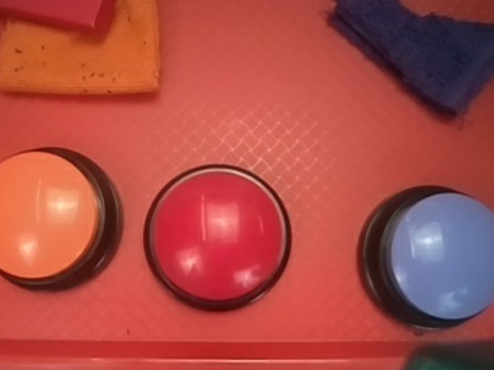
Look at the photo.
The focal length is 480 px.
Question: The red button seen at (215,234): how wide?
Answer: 8.0 cm

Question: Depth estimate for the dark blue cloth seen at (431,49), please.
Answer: 27.9 cm

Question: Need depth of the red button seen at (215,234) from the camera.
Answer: 25.5 cm

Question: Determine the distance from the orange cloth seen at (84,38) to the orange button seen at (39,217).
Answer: 11.6 cm

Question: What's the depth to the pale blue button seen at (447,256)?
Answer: 25.4 cm

